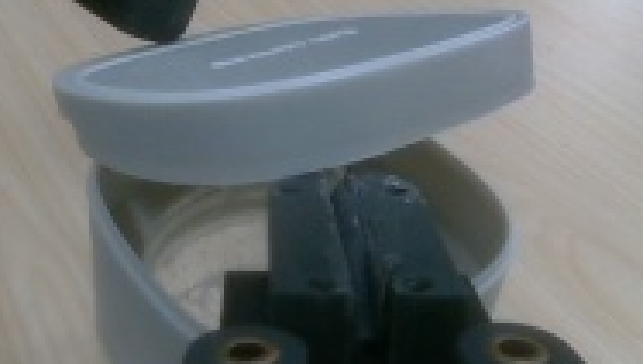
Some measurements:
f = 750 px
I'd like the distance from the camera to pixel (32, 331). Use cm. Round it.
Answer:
Somewhere near 24 cm.
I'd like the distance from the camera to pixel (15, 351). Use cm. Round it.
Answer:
Somewhere near 23 cm.
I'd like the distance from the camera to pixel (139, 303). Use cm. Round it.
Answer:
Somewhere near 12 cm.
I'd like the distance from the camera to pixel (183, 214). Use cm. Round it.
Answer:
Somewhere near 18 cm.
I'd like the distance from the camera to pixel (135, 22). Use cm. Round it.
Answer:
Somewhere near 16 cm.
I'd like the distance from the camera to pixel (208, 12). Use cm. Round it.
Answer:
Somewhere near 42 cm.
